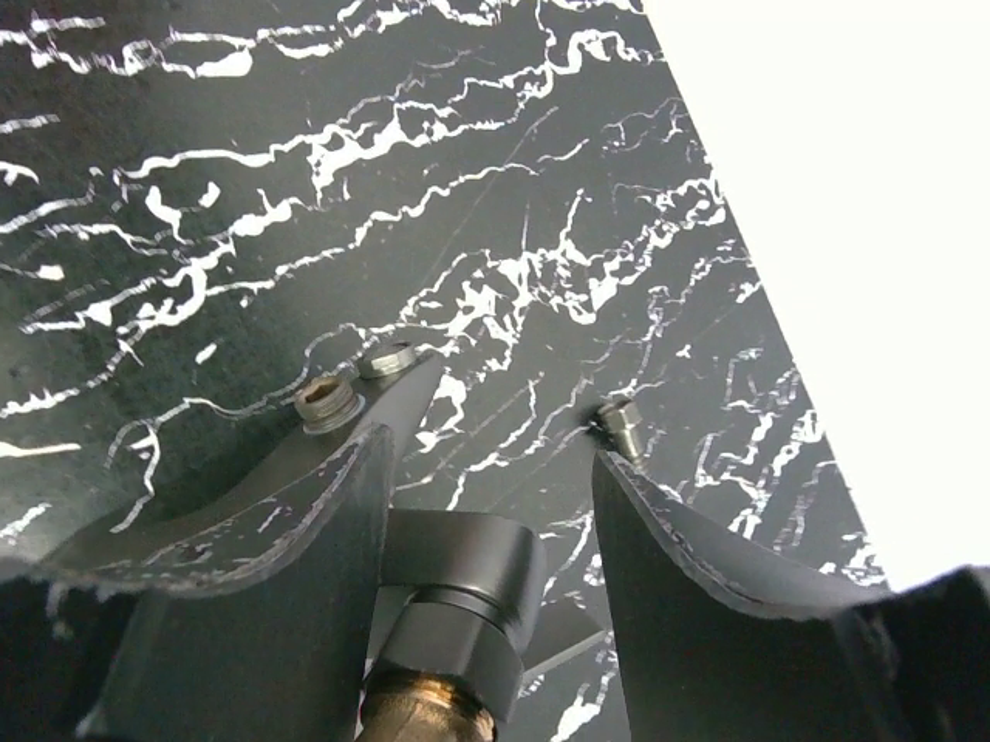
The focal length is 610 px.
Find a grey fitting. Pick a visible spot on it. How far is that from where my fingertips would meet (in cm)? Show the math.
Where the fingertips would meet: pixel (493, 456), depth ~ 14.9 cm
Grey fitting: pixel (621, 416), depth ~ 35.6 cm
Forward = object depth - fingertip depth = 35.6 - 14.9 = 20.7 cm
Right of the fingertips ~ 7.2 cm
Down from the fingertips ~ 0.3 cm
Distance = sqrt(forward**2 + right**2 + down**2) = sqrt(20.7**2 + 7.2**2 + 0.3**2) = 21.9 cm
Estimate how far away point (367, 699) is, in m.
0.111
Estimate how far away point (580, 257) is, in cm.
38.5
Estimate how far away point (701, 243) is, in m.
0.464
